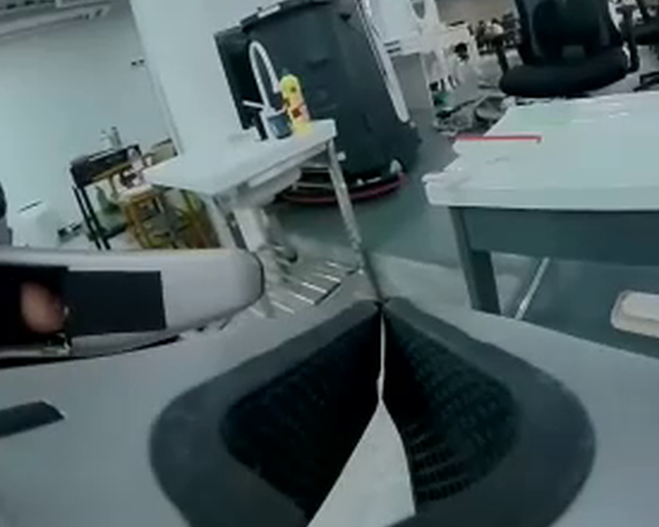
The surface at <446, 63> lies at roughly 12 ft from the camera.
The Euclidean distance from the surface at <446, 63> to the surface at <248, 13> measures 8 ft.
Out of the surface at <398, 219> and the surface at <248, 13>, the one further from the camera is the surface at <248, 13>.
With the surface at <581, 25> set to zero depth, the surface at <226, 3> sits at 3 ft.
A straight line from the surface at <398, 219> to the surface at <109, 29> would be 16 ft long.
